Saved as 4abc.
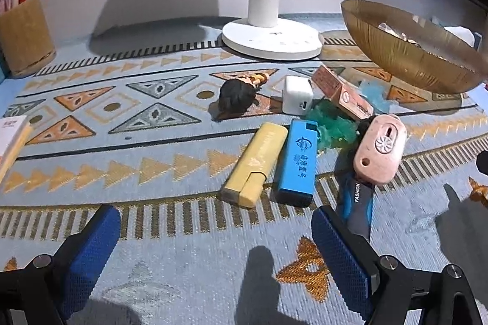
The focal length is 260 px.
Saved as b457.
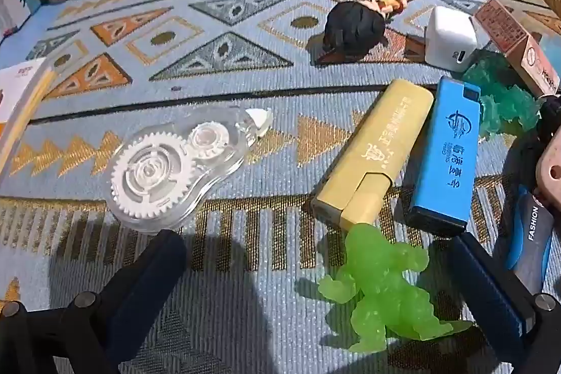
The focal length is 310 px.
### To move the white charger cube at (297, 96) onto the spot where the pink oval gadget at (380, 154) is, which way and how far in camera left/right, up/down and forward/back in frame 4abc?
Right 4.3 centimetres, down 4.8 centimetres, back 6.6 centimetres.

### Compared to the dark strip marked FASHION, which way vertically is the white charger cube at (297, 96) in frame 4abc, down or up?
Up.

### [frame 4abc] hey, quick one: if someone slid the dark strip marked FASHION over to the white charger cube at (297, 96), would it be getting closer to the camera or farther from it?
Farther.

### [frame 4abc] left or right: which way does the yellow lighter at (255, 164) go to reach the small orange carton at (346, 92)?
Right.

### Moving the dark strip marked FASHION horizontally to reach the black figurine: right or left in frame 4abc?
Left.

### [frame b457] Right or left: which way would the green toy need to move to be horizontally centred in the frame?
Left.

